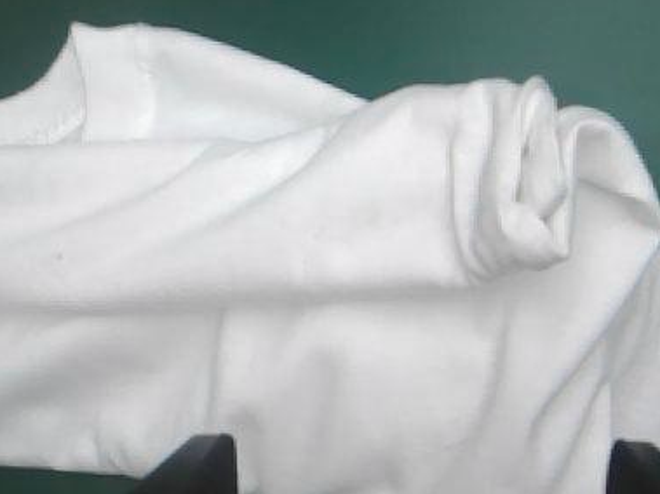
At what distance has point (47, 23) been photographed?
1.046ft

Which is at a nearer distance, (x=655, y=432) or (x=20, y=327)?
(x=655, y=432)

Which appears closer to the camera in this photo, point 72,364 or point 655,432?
point 655,432

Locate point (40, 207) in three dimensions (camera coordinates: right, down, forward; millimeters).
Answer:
(-98, -13, 308)

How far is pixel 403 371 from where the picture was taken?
0.23m

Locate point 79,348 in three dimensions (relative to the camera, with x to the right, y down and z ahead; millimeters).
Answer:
(-85, 35, 305)

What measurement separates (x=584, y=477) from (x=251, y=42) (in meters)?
0.17

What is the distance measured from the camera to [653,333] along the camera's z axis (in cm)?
23.4

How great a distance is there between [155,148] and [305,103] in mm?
59

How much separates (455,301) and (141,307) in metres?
0.12

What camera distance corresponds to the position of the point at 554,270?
0.21 metres

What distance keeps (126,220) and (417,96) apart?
0.378 feet

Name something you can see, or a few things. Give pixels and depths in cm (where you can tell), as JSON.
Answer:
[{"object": "T-shirt", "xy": [291, 279]}, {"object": "ribbed neckline", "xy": [56, 113], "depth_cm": 30.6}]

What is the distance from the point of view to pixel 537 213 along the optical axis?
0.18 metres

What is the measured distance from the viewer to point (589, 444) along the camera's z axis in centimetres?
22.0

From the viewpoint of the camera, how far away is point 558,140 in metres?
0.18

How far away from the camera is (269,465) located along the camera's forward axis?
0.26 m
